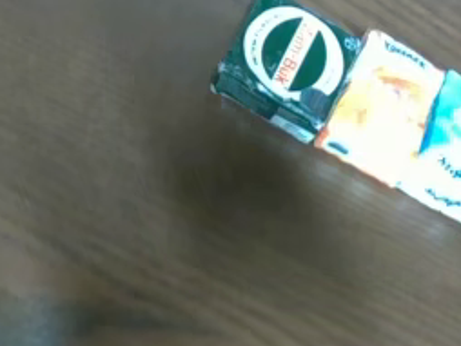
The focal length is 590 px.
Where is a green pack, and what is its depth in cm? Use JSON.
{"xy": [284, 67], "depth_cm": 30.5}
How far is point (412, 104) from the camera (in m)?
0.316
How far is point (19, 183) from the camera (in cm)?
27.6
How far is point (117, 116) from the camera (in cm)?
29.8
